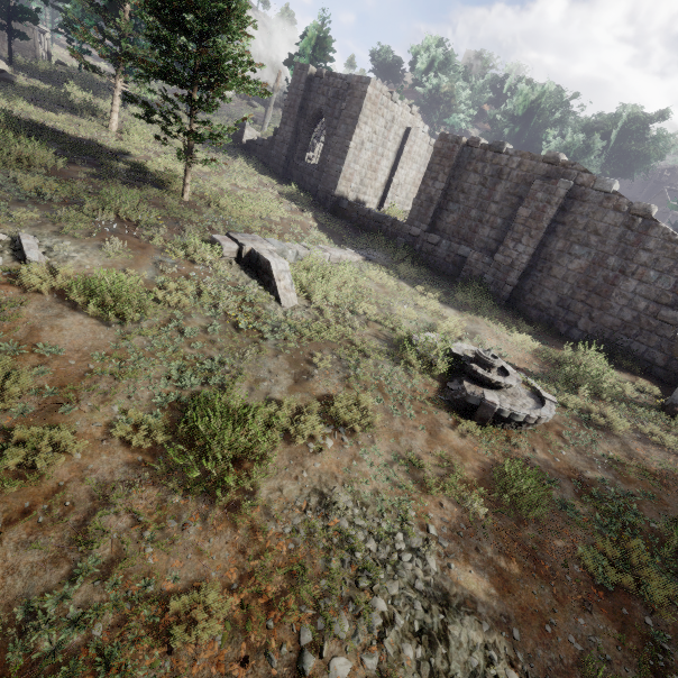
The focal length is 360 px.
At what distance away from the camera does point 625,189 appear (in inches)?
2431

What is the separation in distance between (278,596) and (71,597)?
237 centimetres

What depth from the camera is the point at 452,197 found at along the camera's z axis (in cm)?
1695

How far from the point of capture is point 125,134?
62.3 feet

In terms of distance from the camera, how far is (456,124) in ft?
223

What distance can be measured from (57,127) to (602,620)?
24.6m

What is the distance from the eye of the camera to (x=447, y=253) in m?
17.3

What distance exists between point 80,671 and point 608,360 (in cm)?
1579

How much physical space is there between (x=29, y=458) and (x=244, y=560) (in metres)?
3.15

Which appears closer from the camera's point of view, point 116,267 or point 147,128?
point 116,267

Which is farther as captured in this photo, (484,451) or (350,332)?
(350,332)

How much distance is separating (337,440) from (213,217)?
10445 mm

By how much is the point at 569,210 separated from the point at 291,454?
554 inches

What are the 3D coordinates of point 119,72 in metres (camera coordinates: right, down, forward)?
(-11.38, -13.82, 18.09)

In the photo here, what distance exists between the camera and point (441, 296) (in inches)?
575

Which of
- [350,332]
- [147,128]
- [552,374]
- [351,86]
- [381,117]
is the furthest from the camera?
[147,128]

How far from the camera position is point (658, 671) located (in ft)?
17.0

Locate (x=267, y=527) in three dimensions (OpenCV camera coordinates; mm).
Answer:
(-1031, 2702, 5199)

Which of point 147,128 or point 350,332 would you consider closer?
point 350,332

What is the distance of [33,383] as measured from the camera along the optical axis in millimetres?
5508

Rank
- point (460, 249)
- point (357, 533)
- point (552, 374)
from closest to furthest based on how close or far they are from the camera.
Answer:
point (357, 533) < point (552, 374) < point (460, 249)

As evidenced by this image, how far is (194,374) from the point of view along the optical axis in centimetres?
712

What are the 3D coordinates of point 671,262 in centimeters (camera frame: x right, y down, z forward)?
(1107, -257, 1217)
